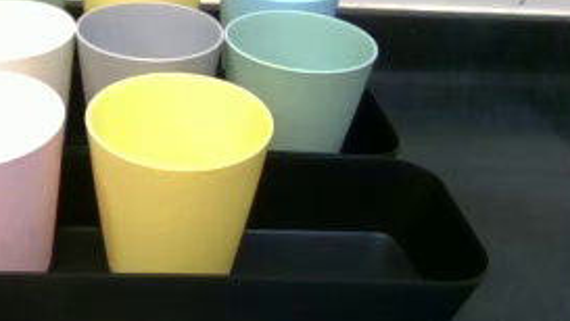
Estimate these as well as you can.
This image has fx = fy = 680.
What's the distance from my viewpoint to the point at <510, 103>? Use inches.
About 20.8 in
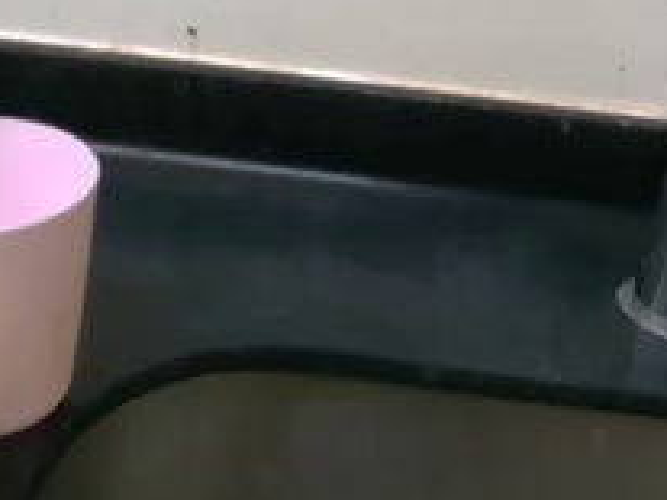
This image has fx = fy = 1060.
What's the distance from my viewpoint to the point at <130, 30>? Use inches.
About 20.9 in
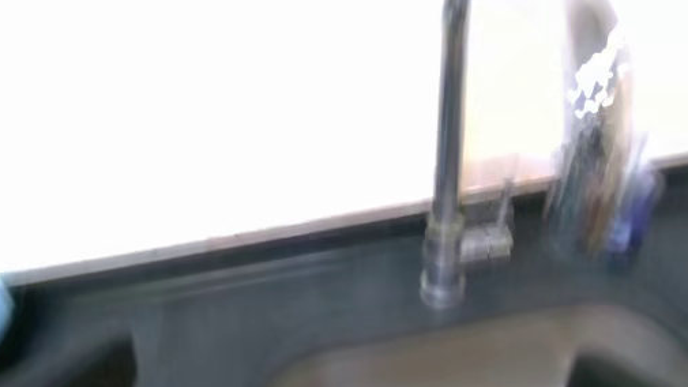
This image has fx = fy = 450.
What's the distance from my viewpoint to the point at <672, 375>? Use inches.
About 15.5 in
